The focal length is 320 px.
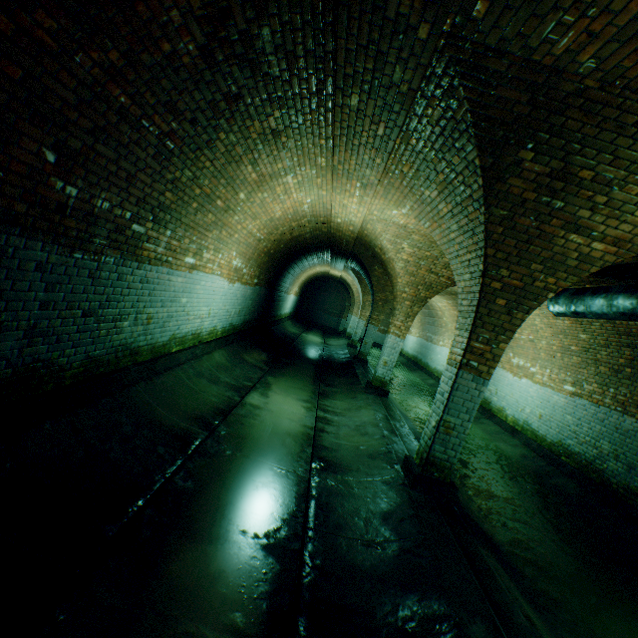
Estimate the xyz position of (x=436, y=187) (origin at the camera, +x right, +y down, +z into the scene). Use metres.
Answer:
(1.63, -1.82, 4.43)

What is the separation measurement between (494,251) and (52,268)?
4811 millimetres

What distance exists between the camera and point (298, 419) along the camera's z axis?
691 centimetres

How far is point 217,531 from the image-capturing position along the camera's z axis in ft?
10.7

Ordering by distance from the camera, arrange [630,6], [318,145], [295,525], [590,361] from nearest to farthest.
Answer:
[630,6], [295,525], [318,145], [590,361]

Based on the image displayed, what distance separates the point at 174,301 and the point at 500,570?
5784 millimetres

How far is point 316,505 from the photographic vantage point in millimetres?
3996

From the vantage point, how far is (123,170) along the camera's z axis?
129 inches

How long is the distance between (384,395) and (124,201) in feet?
26.4

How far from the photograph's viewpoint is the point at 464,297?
475 cm

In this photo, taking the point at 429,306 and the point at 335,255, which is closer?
the point at 335,255

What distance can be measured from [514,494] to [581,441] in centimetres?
268

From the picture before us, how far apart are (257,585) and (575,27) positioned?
493 cm

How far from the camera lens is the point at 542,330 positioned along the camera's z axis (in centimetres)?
993

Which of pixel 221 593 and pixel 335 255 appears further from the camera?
pixel 335 255

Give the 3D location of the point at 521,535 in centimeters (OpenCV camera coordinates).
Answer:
(332, 355, 523)

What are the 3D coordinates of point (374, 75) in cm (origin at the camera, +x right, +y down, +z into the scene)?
(52, -229, 300)

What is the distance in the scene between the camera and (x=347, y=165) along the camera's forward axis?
507cm

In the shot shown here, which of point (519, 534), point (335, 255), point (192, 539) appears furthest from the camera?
point (335, 255)

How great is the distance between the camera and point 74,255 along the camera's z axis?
316 cm

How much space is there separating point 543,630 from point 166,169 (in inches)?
243

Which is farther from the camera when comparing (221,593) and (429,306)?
(429,306)

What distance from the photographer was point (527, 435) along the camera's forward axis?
9.72m
